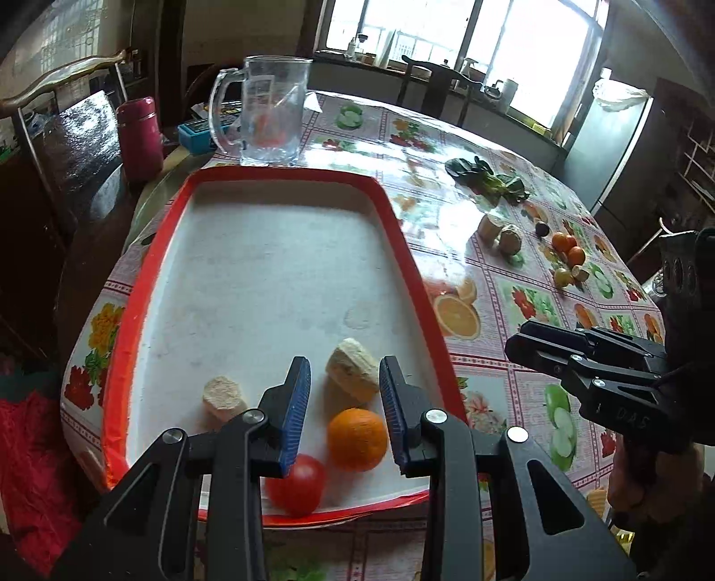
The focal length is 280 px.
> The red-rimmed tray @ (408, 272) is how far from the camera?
22.2 centimeters
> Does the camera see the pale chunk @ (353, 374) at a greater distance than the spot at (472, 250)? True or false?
False
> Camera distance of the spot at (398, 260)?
23.9 centimeters
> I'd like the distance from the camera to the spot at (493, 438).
6.8 centimeters
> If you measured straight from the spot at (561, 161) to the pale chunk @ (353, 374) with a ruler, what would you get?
211.2 centimeters
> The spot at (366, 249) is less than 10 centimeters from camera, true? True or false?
False
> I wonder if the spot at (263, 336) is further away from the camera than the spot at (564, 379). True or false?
True
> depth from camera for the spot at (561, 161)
128.6 centimeters
